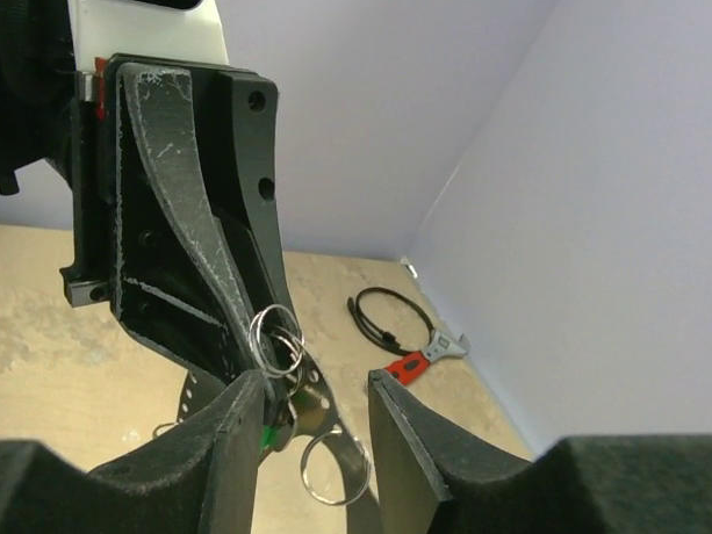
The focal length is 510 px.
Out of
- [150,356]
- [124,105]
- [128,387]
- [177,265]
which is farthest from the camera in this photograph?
[150,356]

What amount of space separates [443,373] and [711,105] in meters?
0.48

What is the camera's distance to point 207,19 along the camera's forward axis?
18.6 centimetres

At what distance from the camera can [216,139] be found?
0.609ft

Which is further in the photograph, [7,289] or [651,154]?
[651,154]

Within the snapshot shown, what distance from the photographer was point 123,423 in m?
0.50

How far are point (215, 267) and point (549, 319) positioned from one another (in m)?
0.69

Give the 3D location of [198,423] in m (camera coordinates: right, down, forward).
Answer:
(-0.030, 0.030, 0.094)

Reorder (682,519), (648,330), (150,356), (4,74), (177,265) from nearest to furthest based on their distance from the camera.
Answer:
(682,519)
(177,265)
(4,74)
(150,356)
(648,330)

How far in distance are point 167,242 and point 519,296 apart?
70.7cm

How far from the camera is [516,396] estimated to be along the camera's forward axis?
79.3 centimetres

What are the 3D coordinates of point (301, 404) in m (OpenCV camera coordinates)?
(-0.019, 0.046, 0.168)

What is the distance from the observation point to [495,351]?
0.83m

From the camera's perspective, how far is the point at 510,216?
32.93 inches

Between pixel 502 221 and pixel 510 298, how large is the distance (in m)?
0.13

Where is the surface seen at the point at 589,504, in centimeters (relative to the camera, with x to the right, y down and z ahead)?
(1.5, 1.5, 3.3)

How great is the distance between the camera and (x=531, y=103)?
2.696 feet

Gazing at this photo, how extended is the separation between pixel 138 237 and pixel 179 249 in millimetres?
17

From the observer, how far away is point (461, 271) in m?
0.91

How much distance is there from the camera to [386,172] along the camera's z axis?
0.89 metres

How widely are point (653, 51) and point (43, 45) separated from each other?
718 mm

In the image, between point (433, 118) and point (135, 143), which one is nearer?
point (135, 143)

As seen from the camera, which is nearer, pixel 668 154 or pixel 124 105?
pixel 124 105
